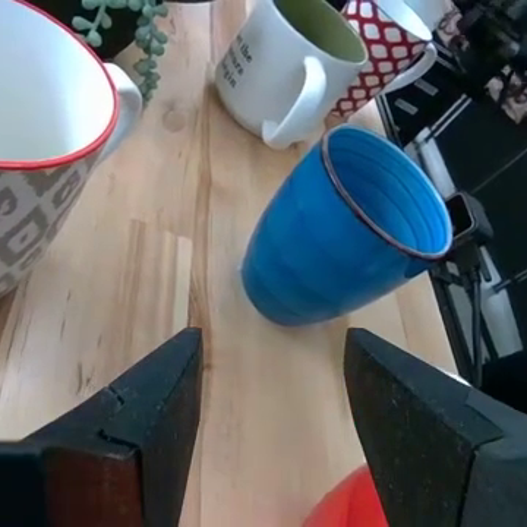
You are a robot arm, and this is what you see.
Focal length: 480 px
(1) if the hand moves 4.6 inches straight ahead, does it still fall short of the handle at (284, 132)
(Y/N)
Solution: Y
(2) How far away is the blue mug from the hand's fingertips? Tell me briefly.
Solution: 4.7 inches in a straight line.
(3) Is the handle at (284, 132) sitting left or right of the fingertips? Tell me briefly.
Solution: Easy: right.
